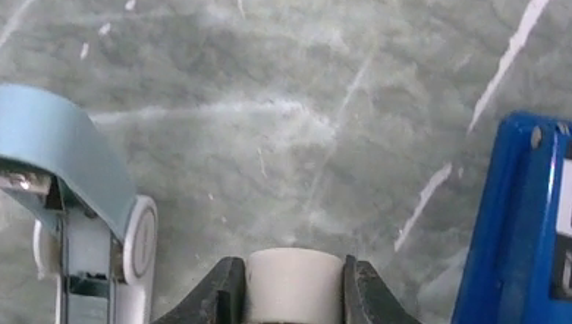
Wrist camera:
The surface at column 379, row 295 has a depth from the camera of 0.11 m.
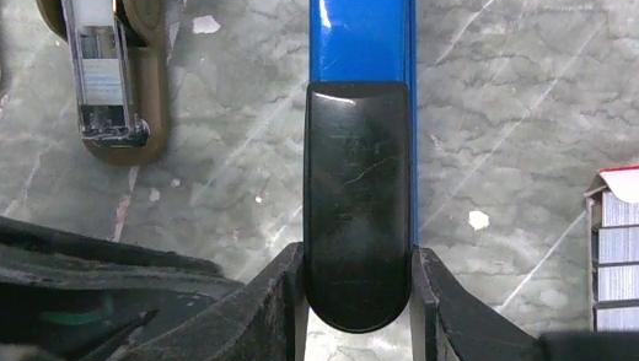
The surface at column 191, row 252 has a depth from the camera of 0.19 m.
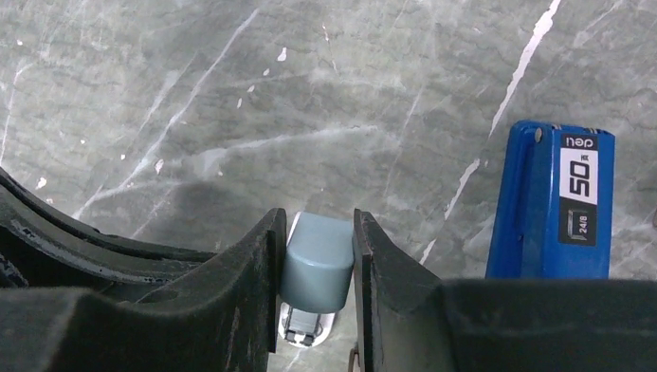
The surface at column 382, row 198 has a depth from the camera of 0.19 m.
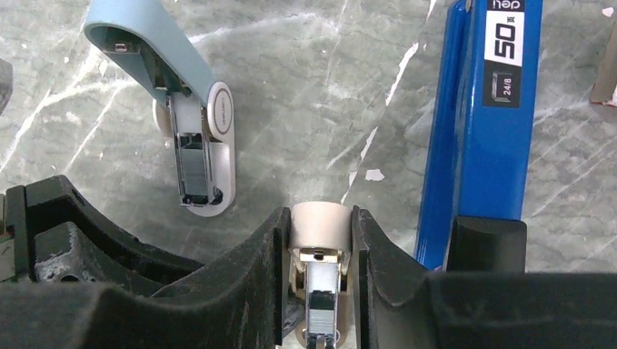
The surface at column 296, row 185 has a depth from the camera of 0.20 m.
